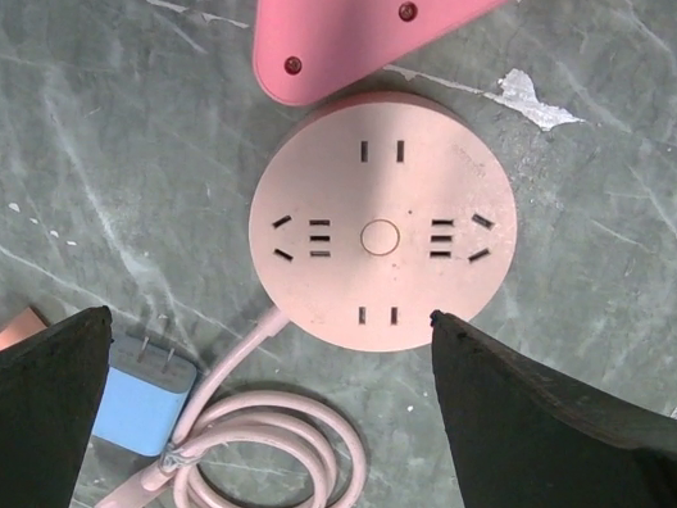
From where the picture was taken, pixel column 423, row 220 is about 0.21 meters away.
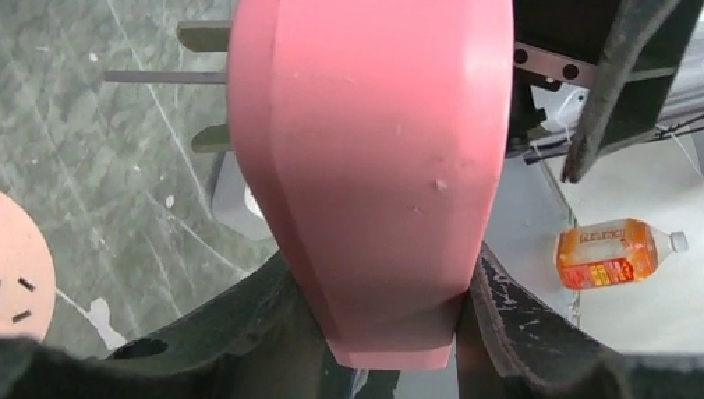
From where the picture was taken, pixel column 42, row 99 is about 0.34 meters away.
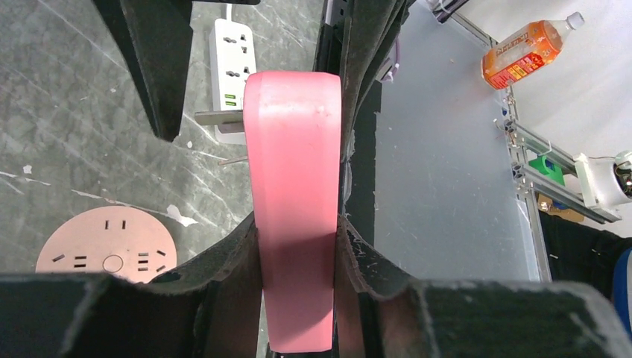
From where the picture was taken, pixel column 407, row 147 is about 0.55 meters away.
